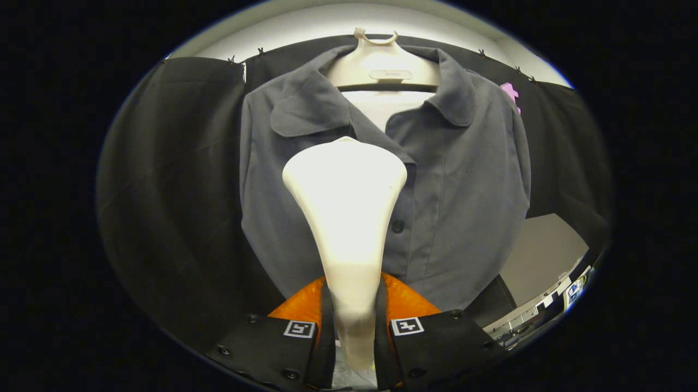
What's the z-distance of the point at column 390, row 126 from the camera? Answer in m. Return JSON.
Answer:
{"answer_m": 0.17}
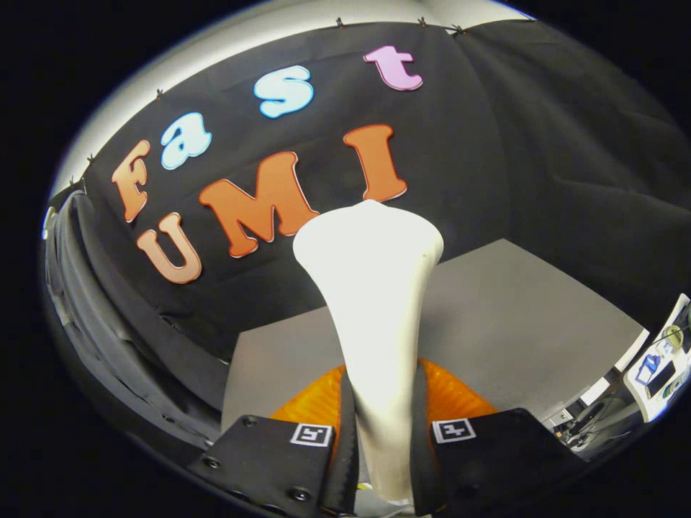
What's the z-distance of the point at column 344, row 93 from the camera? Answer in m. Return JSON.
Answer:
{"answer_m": 0.68}
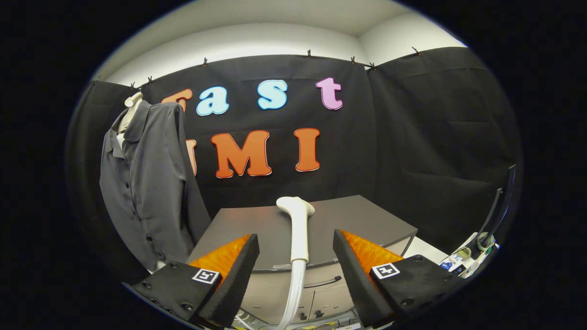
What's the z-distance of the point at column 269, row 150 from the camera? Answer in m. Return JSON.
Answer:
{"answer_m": 1.08}
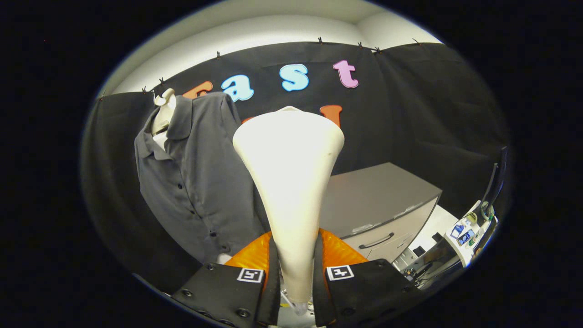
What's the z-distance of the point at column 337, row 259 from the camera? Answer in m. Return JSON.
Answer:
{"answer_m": 0.08}
